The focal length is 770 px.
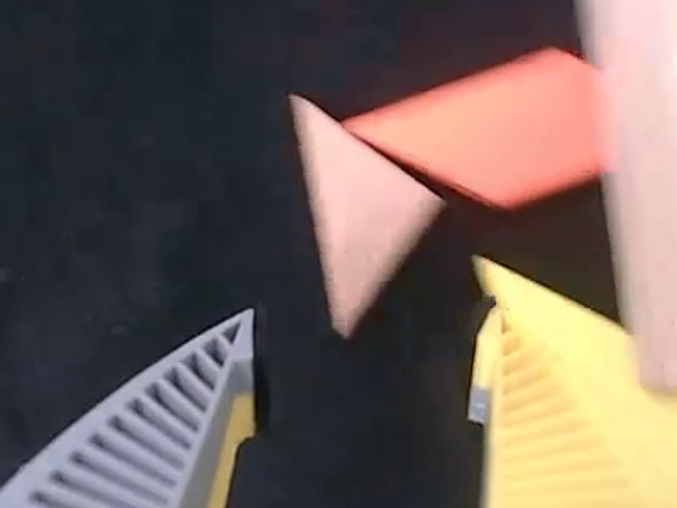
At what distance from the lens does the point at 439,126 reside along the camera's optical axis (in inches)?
6.26

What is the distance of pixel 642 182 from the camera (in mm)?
161

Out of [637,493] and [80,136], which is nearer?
[637,493]

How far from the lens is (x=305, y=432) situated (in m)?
0.16

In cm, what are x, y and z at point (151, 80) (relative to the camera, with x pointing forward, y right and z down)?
(16.0, -3.9, -3.7)

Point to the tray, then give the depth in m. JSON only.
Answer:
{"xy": [625, 160], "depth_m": 0.161}

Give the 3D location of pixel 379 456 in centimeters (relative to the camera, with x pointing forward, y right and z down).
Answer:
(16.1, 0.8, 4.1)

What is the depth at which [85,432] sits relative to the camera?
97mm

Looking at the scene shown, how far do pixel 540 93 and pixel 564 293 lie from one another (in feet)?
0.14

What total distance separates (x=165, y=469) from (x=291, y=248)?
7.3 centimetres

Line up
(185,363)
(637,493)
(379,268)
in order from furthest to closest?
(379,268), (185,363), (637,493)

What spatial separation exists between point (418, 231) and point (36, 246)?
80 mm

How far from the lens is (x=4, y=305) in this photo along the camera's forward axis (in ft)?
0.52

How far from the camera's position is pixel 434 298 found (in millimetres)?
162

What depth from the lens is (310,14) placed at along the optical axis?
0.533ft

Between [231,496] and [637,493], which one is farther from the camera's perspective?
[231,496]

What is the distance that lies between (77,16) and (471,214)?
3.67 inches

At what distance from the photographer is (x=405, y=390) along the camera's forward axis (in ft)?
0.53

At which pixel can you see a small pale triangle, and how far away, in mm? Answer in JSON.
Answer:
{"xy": [364, 229], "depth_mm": 157}
